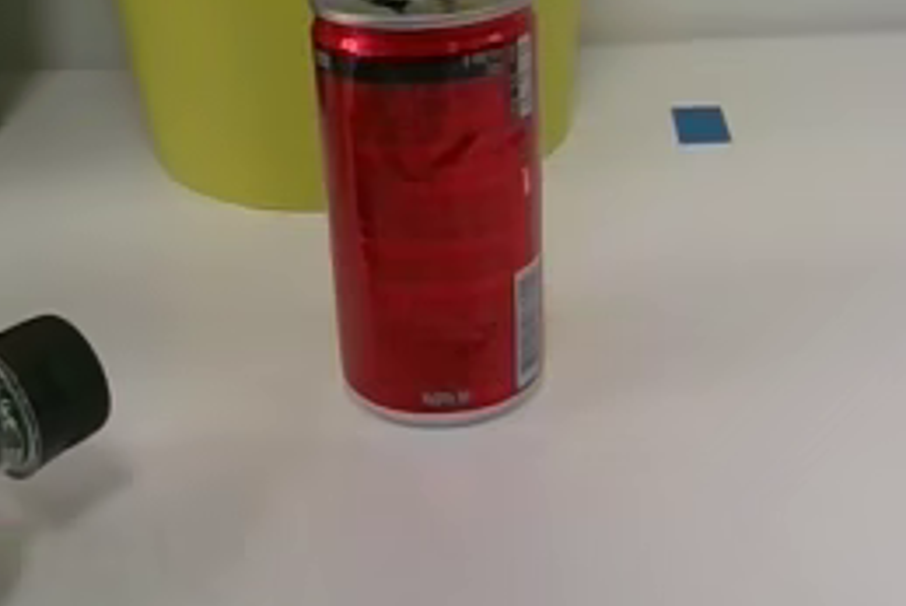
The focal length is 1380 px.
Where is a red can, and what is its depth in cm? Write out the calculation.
Pixel: (428, 103)
Endpoints: (329, 195), (535, 187)
Apparent span = √((535 − 329)² + (195 − 187)²) = 206 px
Physical span ≈ 4.8 cm
Depth = focal length × physical span ÷ apparent span = 1380 × 4.8 ÷ 206 = 32.2 cm
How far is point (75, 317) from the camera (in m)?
0.408
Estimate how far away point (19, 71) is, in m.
0.618
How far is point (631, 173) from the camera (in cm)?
47.9
